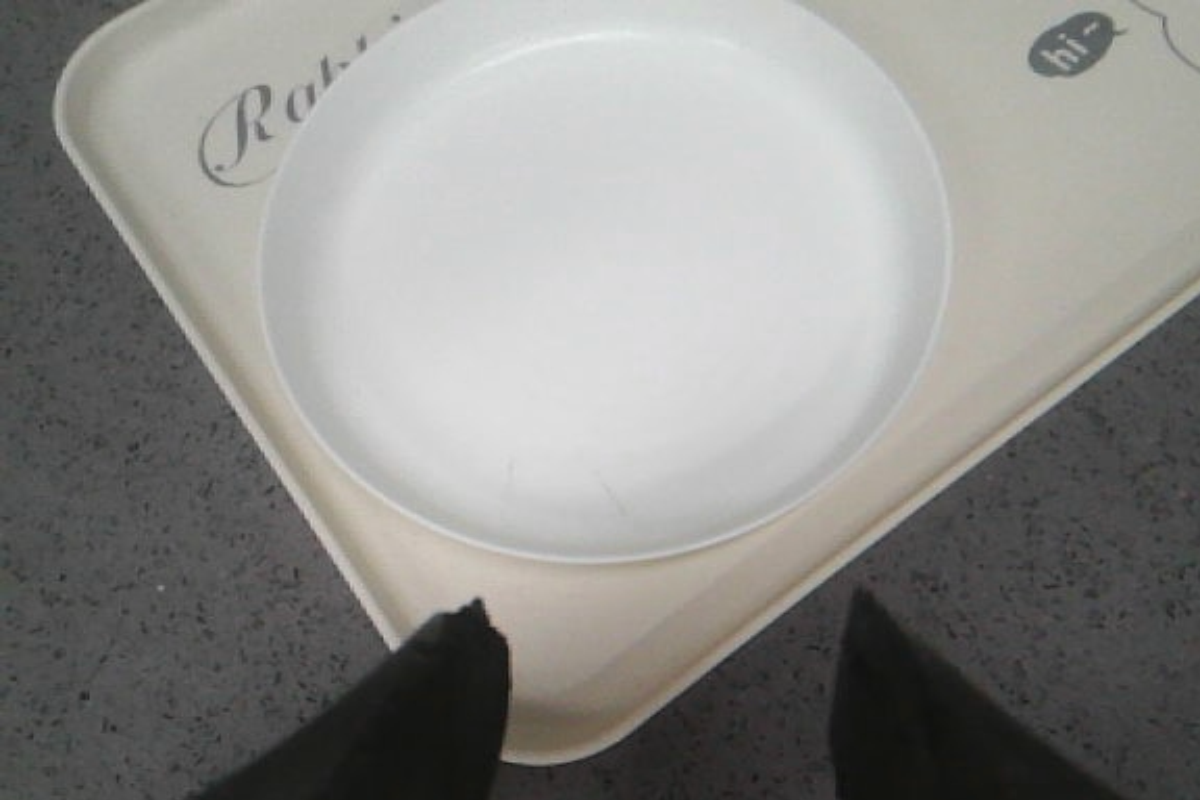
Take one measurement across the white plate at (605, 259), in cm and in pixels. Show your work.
Real size: about 18.2 cm
Edges: (261, 280), (946, 280)
Size in the image = 946 - 261 = 685 px
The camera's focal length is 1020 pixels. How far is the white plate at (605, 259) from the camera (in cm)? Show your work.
Distance from the camera = focal length * real size / size in the image = 1020 * 18.2 / 685 = 27.1 cm
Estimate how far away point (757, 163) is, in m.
0.302
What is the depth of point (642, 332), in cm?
28.4
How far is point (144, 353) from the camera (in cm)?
29.0
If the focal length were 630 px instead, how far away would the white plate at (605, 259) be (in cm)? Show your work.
Distance from the camera = focal length * real size / size in the image = 630 * 18.2 / 685 = 16.7 cm
